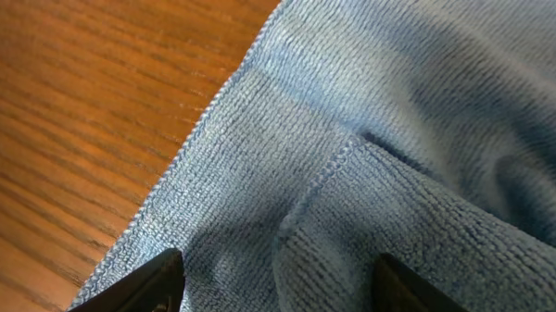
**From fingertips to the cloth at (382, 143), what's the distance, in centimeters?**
5.7 cm

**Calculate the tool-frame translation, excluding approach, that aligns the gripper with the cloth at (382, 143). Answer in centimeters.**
right by 3.6 cm / up by 3.5 cm

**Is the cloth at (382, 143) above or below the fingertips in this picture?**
above

